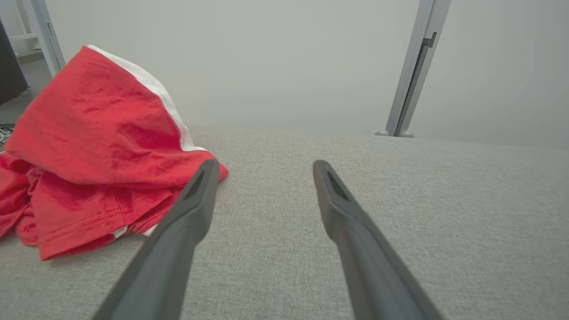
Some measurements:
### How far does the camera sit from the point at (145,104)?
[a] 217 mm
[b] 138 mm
[a]

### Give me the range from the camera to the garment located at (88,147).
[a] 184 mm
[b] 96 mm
[a]

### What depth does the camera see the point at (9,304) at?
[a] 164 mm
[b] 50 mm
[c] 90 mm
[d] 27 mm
[a]

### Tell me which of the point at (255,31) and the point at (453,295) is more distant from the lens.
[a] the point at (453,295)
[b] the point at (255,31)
[b]

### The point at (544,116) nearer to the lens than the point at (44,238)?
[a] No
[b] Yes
[a]

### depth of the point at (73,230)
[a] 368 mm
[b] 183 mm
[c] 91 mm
[b]

